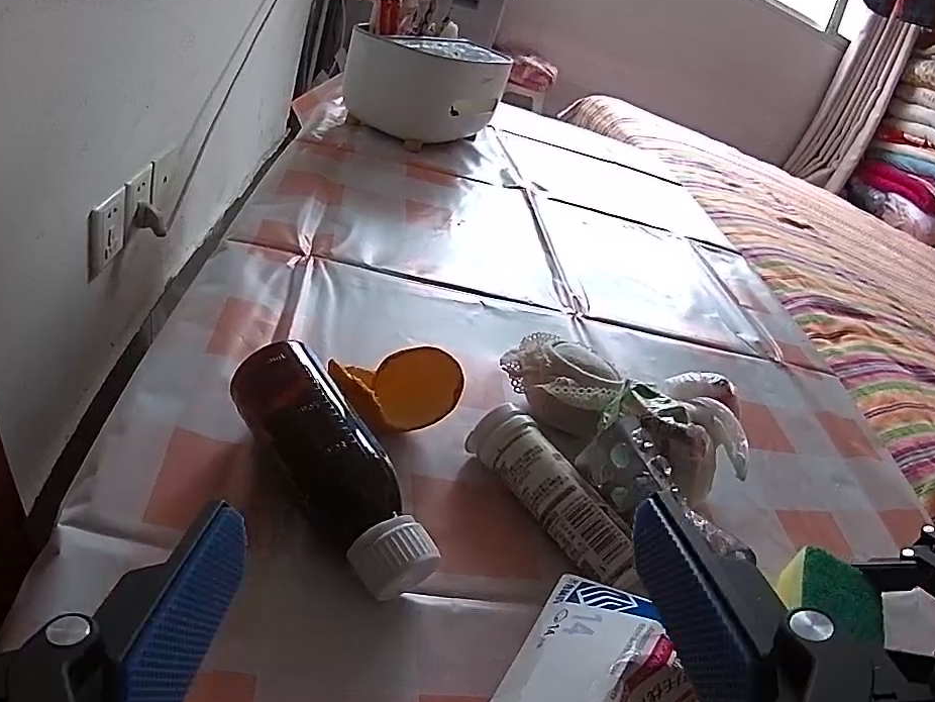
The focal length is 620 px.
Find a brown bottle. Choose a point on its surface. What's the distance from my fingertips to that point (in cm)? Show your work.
Where the fingertips would meet: at (438, 501), depth ≈ 13.1 cm
Brown bottle: at (296, 412), depth ≈ 24.0 cm
Forward = object depth − fingertip depth = 24.0 − 13.1 = 10.9 cm
Right of the fingertips ≈ -5.6 cm
Down from the fingertips ≈ -0.6 cm
Distance = √(forward² + right² + down²) = √(10.9² + (-5.6)² + (-0.6)²) = 12.3 cm
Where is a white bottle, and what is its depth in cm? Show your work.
Location: (509, 439)
Opposite edges: (536, 520), (581, 479)
Span in pixels = √((581 − 536)² + (520 − 479)²) = 61 px
True span ≈ 2.7 cm
Distance from the camera = focal length × true span ÷ span in pixels = 620 × 2.7 ÷ 61 = 27.4 cm
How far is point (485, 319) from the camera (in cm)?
42.1
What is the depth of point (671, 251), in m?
0.651
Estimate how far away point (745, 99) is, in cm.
259.9
